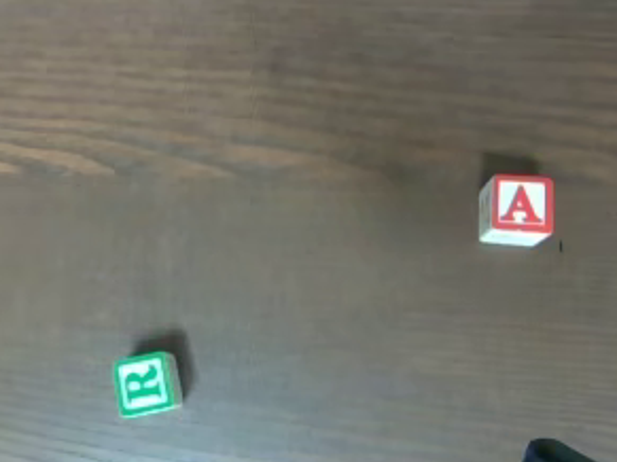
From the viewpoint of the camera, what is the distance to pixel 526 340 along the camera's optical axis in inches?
15.43

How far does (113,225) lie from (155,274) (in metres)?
0.040

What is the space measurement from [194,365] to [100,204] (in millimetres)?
113

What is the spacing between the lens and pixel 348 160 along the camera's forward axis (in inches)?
16.27

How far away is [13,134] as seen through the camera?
16.35 inches

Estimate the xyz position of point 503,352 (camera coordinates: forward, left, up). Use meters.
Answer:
(0.391, -0.101, -0.065)

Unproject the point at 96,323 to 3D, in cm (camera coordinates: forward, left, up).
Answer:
(39.0, 12.4, -5.4)

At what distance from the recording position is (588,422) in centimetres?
38.3

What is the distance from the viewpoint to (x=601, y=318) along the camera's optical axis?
0.395 m

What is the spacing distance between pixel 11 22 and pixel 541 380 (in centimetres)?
38.8

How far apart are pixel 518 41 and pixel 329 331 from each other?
204 millimetres

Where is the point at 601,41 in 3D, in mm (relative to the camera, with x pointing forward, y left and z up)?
(430, -165, 110)

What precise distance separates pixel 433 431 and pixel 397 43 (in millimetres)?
225

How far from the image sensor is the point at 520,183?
379mm

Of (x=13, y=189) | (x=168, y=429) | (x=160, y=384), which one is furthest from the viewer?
(x=13, y=189)

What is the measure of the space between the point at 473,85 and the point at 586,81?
0.061 meters

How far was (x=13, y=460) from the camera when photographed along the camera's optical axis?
14.64 inches

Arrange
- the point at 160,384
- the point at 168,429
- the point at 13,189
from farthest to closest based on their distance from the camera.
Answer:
1. the point at 13,189
2. the point at 168,429
3. the point at 160,384

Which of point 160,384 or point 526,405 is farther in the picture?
point 526,405

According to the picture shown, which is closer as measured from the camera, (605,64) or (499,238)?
(499,238)

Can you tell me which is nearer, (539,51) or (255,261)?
(255,261)

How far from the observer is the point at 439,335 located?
39.2cm

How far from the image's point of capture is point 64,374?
1.258 ft
